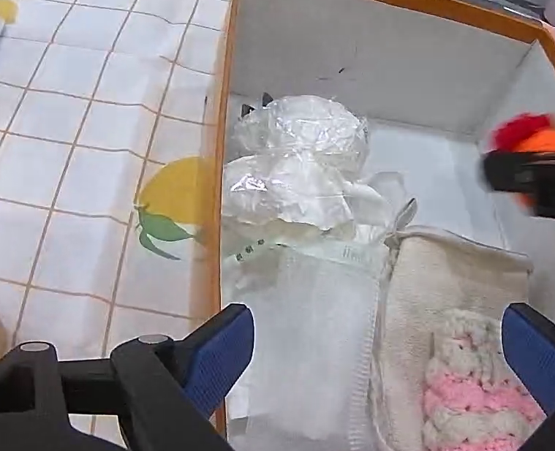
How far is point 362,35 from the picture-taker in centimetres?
31.4

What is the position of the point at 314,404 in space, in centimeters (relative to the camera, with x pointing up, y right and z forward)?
(-7.8, 1.4, 22.9)

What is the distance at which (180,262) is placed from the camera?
0.280 meters

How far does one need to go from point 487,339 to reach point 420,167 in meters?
0.144

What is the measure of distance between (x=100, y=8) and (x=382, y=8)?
0.680 ft

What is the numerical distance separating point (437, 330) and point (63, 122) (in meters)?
0.240

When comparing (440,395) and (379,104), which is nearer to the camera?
(440,395)

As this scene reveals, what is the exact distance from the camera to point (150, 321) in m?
0.258

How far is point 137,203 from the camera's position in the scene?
29.2cm

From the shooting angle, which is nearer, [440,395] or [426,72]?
[440,395]

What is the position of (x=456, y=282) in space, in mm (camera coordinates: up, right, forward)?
(-31, 93, 277)

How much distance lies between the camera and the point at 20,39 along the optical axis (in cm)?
33.0

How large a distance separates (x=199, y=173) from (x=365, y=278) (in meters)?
0.119

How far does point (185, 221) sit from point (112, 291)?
5.8cm

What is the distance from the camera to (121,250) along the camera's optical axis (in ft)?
0.901

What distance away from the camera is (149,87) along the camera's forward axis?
0.337 metres

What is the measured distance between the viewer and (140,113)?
32.4 centimetres

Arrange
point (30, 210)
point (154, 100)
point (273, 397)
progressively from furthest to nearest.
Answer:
point (154, 100) > point (30, 210) > point (273, 397)

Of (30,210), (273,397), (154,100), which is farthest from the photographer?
(154,100)

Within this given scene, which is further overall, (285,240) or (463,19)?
(463,19)

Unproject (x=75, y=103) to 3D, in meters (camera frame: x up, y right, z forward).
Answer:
(0.072, -0.126, 0.316)

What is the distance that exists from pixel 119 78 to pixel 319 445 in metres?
0.248

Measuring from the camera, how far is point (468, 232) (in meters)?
0.337
